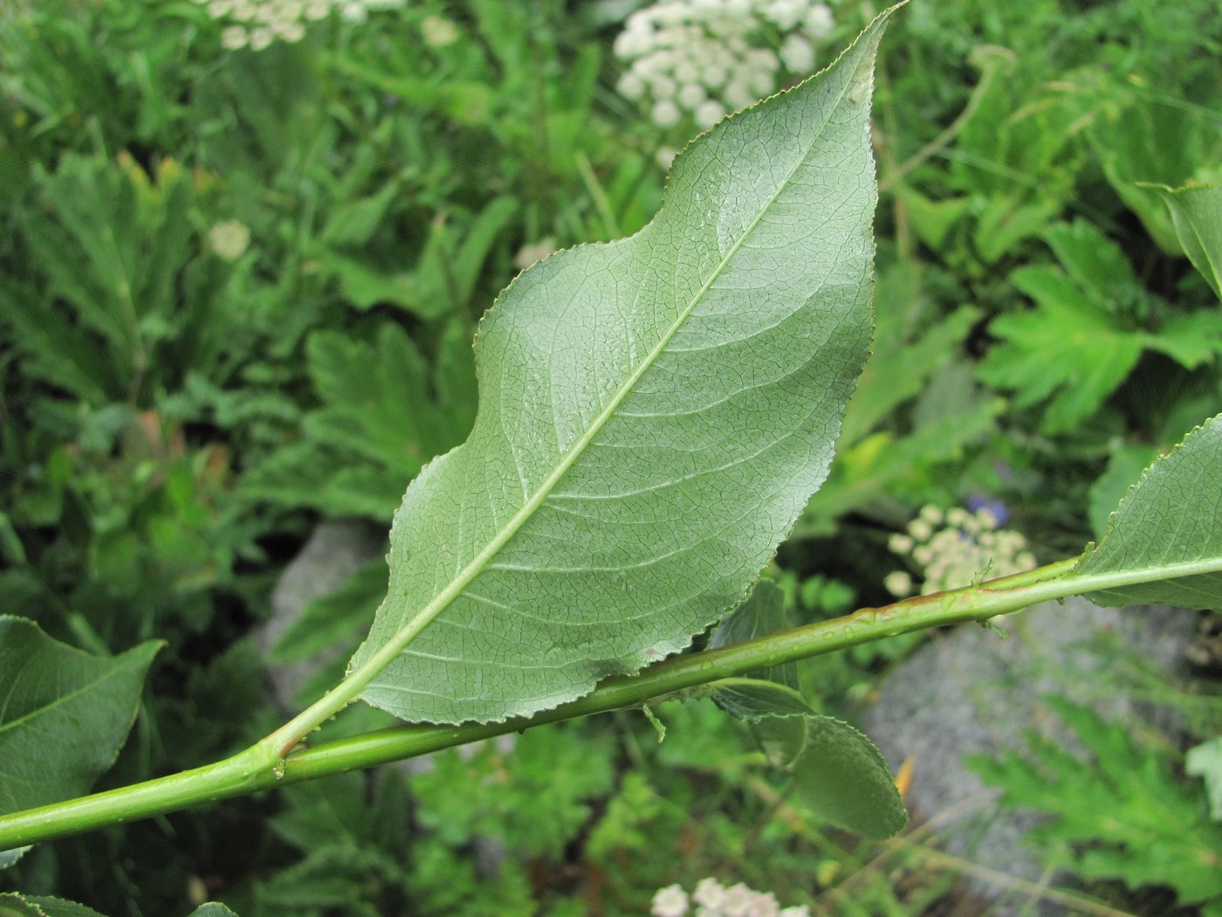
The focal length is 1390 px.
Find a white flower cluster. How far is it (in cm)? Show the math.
Pixel: (957, 550)
Edges: (892, 550), (1026, 543)
Apparent size = sqrt((1026 - 892)^2 + (550 - 543)^2) = 134 px
True size ≈ 7.7 cm
Distance from the camera = focal length * true size / apparent size = 1390 * 7.7 / 134 = 79.9 cm
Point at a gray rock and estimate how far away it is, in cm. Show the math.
Pixel: (311, 586)
Edges: (271, 686), (352, 520)
Apparent size = sqrt((352 - 271)^2 + (686 - 520)^2) = 185 px
True size ≈ 13.6 cm
Distance from the camera = focal length * true size / apparent size = 1390 * 13.6 / 185 = 102.2 cm
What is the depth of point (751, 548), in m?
0.41
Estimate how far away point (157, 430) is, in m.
1.05
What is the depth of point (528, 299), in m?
0.42
